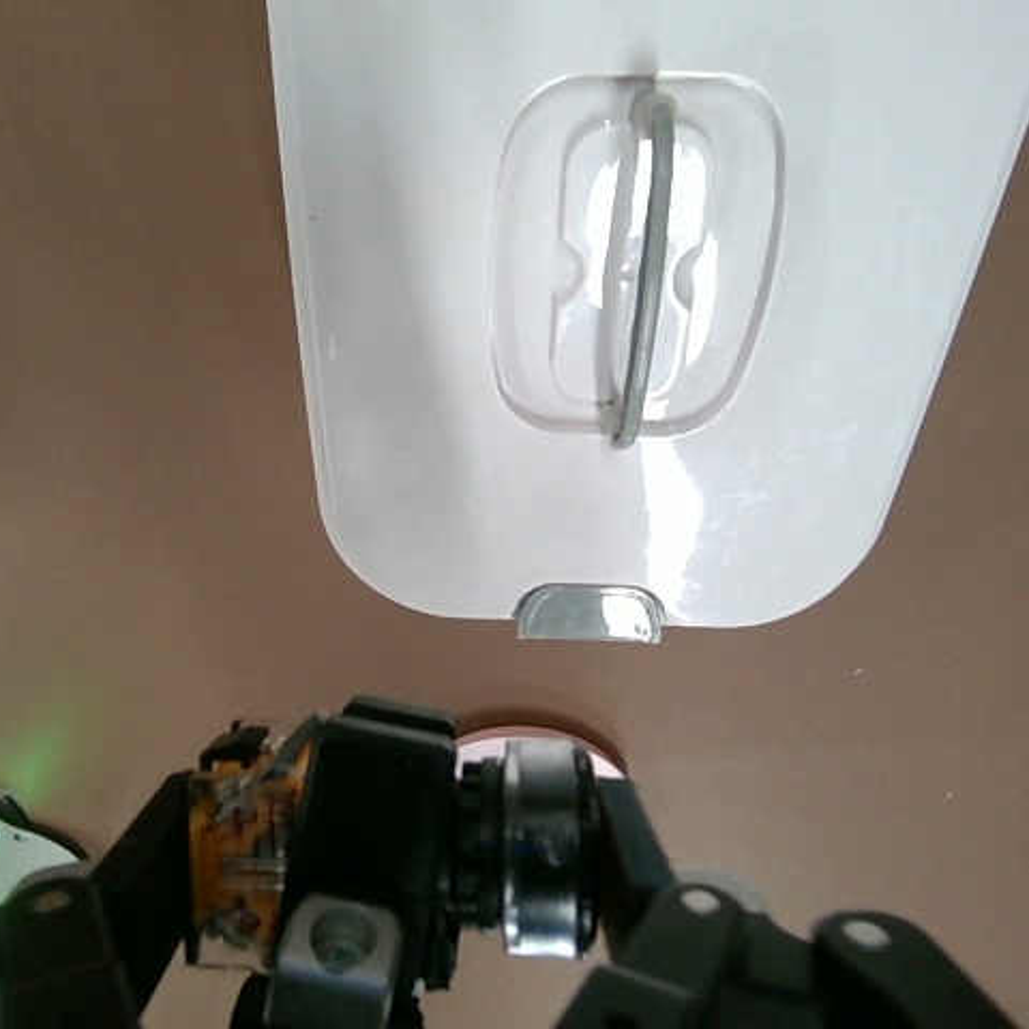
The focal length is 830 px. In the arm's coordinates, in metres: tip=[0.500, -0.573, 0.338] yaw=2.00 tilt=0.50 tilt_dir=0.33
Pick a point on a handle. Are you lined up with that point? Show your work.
Handle: at (663, 112)
Where the gripper would land: (450, 414)
Offset right in the picture ≈ 0.068 m
Offset up in the picture ≈ 0.107 m
Picture right, in the arm's axes = (cos(yaw), sin(yaw)) = (cos(2.00), sin(2.00)) = (-0.416, 0.909)
Picture up, in the arm's axes = (-sin(yaw), cos(yaw)) = (-0.909, -0.416)
Move = offset right × picture right + offset up × picture up = 0.068 × (-0.416, 0.909) + 0.107 × (-0.909, -0.416) = (-0.126, 0.017) m
Goal = tip + move = (0.500, -0.573) + (-0.126, 0.017) = (0.374, -0.556) m
Length of the move = √((-0.126)² + 0.017²) = 0.127 m
Lined up (within 0.02 m)? 0.127 ≥ 0.02, so no
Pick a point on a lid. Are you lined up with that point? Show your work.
Lid: at (633, 258)
Where the gripper would land: (450, 414)
Offset right in the picture ≈ 0.064 m
Offset up in the picture ≈ 0.061 m
Picture right, in the arm's axes = (cos(yaw), sin(yaw)) = (cos(2.00), sin(2.00)) = (-0.416, 0.909)
Picture up, in the arm's axes = (-sin(yaw), cos(yaw)) = (-0.909, -0.416)
Move = offset right × picture right + offset up × picture up = 0.064 × (-0.416, 0.909) + 0.061 × (-0.909, -0.416) = (-0.082, 0.033) m
Goal = tip + move = (0.500, -0.573) + (-0.082, 0.033) = (0.418, -0.540) m
Length of the move = √((-0.082)² + 0.033²) = 0.088 m
Lined up (within 0.02 m)? 0.088 ≥ 0.02, so no
